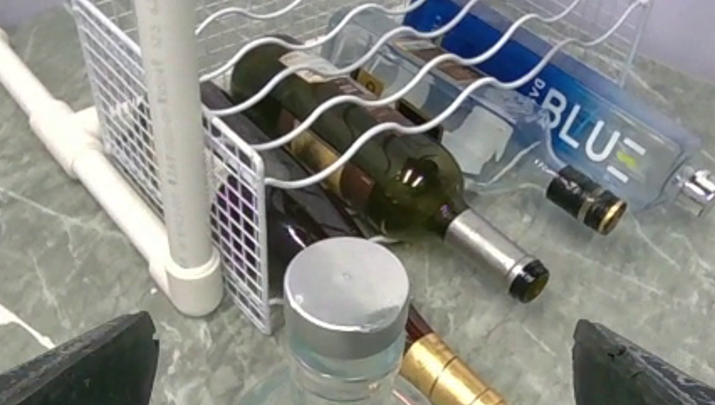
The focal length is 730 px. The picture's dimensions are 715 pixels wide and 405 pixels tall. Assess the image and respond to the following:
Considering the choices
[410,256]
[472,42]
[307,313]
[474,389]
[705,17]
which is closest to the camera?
[307,313]

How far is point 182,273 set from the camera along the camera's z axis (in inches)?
17.16

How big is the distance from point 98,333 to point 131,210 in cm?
38.7

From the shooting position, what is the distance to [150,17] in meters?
0.326

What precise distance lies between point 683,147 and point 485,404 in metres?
0.263

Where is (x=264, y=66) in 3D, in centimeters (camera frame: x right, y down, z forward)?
(-6.9, -10.1, 55.8)

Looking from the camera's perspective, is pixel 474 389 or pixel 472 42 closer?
pixel 474 389

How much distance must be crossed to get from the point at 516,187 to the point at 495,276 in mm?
138

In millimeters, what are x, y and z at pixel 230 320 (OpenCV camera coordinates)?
(-82, 77, 472)

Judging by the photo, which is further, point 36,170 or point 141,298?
point 36,170

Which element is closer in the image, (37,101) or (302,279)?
(302,279)

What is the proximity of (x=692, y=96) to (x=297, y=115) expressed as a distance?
0.413 meters

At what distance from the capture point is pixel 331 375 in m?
0.189

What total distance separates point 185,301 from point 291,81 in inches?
7.21

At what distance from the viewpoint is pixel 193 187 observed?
0.394m

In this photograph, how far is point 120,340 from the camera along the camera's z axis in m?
0.131

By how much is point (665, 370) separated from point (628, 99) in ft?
1.618

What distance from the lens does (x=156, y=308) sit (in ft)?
1.563

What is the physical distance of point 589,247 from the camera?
1.773 ft

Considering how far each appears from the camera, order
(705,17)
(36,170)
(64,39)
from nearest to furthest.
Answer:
1. (36,170)
2. (64,39)
3. (705,17)

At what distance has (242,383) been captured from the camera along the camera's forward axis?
438mm

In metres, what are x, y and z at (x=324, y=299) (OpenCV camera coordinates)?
(-0.008, 0.025, 0.182)

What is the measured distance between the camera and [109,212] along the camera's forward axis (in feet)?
1.686
